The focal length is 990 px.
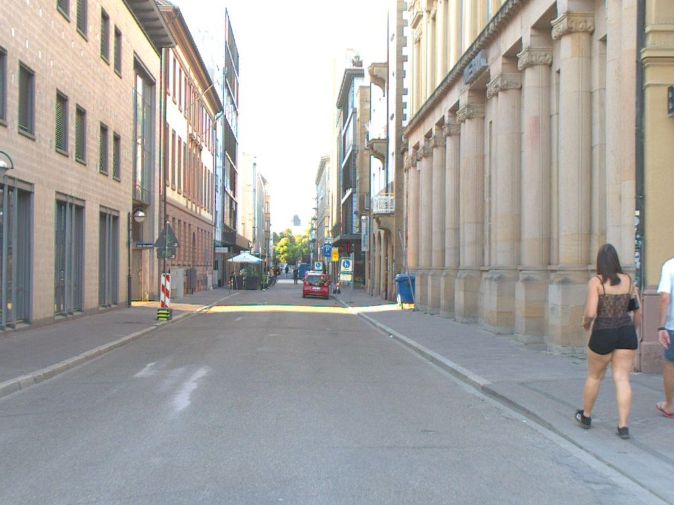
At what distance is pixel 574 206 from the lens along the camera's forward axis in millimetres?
17934

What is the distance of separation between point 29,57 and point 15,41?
1.19m

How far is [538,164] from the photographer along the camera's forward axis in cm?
2072

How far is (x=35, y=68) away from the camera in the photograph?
79.6 ft

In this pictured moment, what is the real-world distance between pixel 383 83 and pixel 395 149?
21.9 feet

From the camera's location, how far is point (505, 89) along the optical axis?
23694mm

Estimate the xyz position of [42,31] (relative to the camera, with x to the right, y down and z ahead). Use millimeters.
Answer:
(-7381, -5291, 24860)

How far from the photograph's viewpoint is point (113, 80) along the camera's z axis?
34743mm

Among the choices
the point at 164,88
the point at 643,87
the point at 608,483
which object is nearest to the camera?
the point at 608,483

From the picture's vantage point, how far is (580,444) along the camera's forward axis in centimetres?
842

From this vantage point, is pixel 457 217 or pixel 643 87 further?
pixel 457 217

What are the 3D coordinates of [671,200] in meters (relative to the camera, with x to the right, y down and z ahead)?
(4.75, -0.70, 14.06)

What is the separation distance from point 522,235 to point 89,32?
596 inches

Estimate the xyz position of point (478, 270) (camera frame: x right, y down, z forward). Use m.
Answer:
(4.00, 0.49, 27.97)

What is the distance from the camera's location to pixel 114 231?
35.2 meters

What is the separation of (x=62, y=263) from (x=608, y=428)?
70.7ft

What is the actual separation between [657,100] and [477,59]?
1221 centimetres

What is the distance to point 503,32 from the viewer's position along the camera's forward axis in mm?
23656

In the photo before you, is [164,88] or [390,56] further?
[390,56]

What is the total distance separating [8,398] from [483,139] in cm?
1843

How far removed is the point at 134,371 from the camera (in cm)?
1500

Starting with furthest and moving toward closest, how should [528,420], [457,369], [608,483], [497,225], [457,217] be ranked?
[457,217] → [497,225] → [457,369] → [528,420] → [608,483]
